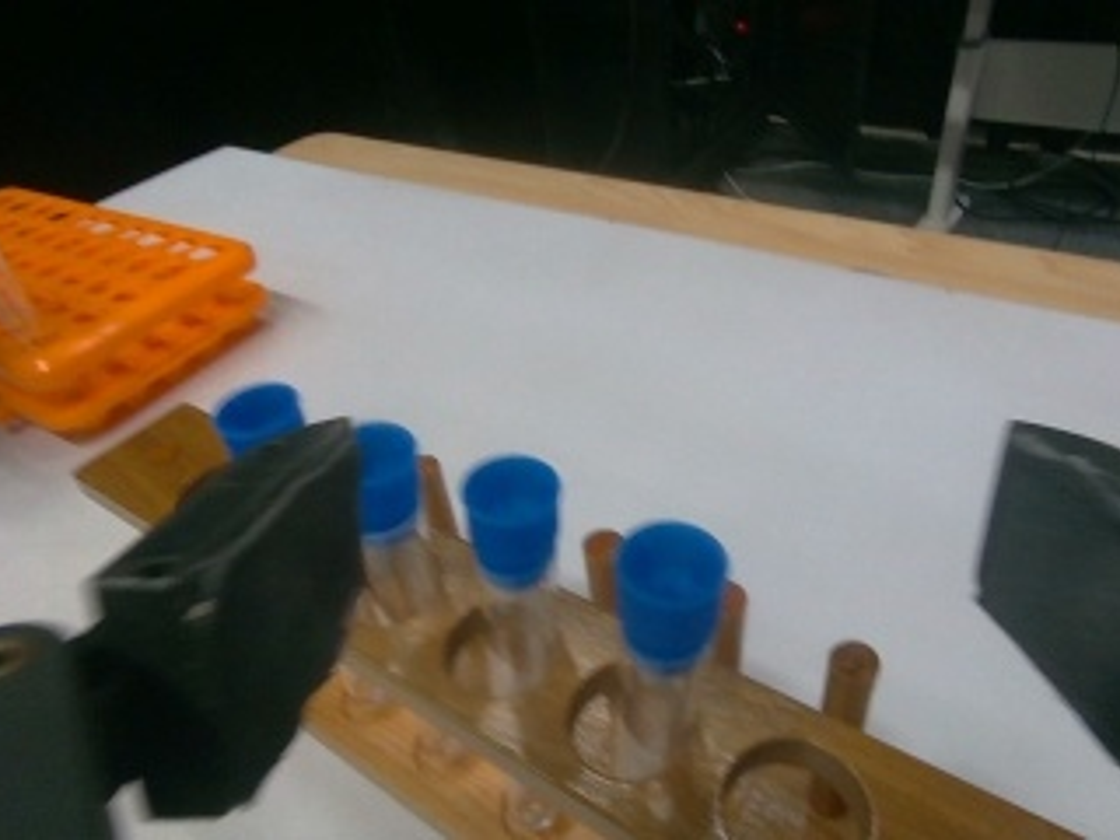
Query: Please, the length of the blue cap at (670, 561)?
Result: 2.2cm
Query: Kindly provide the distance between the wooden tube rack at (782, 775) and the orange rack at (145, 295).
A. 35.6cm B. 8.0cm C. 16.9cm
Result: A. 35.6cm
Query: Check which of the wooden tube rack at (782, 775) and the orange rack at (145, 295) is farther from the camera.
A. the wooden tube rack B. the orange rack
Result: B. the orange rack
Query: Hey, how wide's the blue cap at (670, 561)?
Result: 1.4cm
